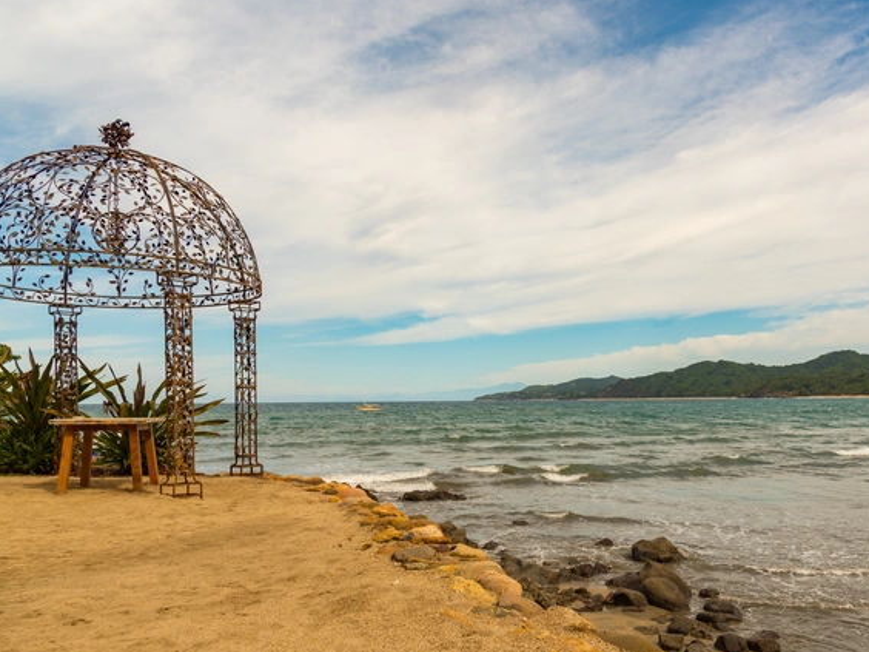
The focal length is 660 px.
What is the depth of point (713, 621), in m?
6.031
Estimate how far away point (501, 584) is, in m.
5.160
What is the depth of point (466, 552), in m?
6.156
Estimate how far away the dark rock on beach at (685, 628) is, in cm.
574.2
